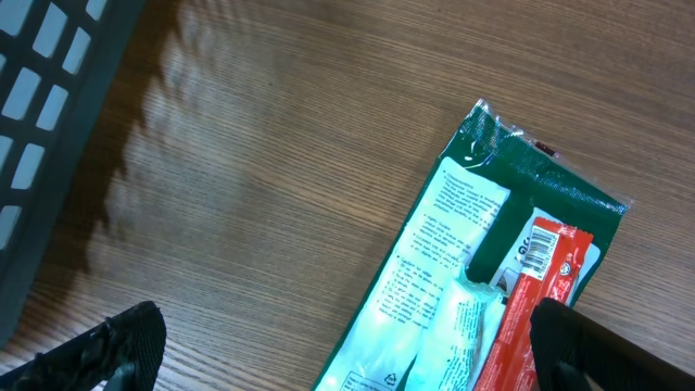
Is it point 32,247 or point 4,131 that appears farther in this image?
point 32,247

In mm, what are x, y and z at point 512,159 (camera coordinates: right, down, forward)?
(115, -28, 249)

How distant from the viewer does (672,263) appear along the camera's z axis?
255 millimetres

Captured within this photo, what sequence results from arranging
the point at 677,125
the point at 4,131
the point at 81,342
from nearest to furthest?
1. the point at 81,342
2. the point at 4,131
3. the point at 677,125

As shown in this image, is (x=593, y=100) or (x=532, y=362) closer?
(x=532, y=362)

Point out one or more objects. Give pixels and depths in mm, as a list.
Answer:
- packet (500, 270): 239 mm

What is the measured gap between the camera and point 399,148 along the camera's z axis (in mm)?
259

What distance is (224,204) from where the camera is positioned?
0.252 m

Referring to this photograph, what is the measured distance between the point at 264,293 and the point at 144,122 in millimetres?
153

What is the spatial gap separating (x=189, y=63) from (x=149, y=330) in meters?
0.233

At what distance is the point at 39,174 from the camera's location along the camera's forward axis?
22.5 cm

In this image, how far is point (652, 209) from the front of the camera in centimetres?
25.9

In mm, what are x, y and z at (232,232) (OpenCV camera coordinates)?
(-84, 25, 251)

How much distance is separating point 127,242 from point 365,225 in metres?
0.169

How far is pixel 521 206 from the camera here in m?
0.243

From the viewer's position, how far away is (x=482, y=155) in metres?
0.248

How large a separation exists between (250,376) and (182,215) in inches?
4.79

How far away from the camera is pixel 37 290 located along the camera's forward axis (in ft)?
0.800
